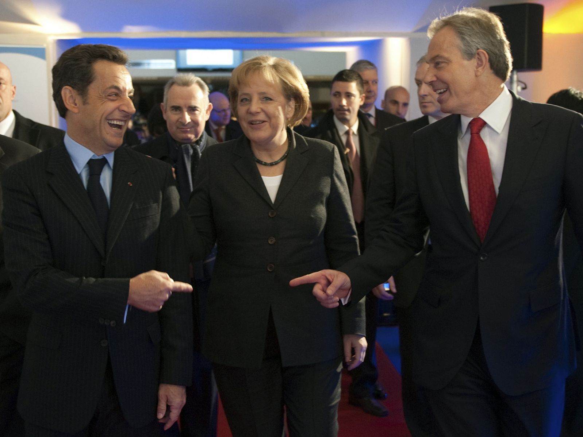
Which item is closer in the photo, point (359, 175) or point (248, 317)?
point (248, 317)

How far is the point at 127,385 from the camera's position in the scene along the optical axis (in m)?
1.96

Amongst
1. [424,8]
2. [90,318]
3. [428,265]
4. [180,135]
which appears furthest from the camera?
[424,8]

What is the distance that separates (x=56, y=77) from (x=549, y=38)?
260 inches

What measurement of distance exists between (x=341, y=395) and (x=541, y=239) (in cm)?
256

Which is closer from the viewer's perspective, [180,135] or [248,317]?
[248,317]

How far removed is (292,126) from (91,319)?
108 centimetres

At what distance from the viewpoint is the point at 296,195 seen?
233 centimetres

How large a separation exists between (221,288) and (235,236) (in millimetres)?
202

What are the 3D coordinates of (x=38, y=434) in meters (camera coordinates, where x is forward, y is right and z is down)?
(1.93, -0.75, 0.64)

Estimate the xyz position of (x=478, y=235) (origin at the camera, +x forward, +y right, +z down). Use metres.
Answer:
(2.00, 0.57, 0.05)

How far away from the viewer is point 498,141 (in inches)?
80.1

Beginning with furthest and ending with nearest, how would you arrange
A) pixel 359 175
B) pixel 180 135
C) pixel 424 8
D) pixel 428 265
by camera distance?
pixel 424 8
pixel 359 175
pixel 180 135
pixel 428 265

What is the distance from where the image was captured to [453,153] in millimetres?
2088

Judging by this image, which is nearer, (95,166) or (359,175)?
(95,166)

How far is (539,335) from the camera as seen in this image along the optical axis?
199 centimetres

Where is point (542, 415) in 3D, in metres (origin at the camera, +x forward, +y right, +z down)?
(2.00, 0.77, 0.60)

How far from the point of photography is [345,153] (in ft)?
13.2

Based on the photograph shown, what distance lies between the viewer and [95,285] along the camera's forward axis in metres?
1.81

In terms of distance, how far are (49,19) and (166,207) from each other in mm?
5709

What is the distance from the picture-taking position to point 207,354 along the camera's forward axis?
2397 millimetres

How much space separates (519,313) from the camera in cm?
196

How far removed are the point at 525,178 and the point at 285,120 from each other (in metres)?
0.91
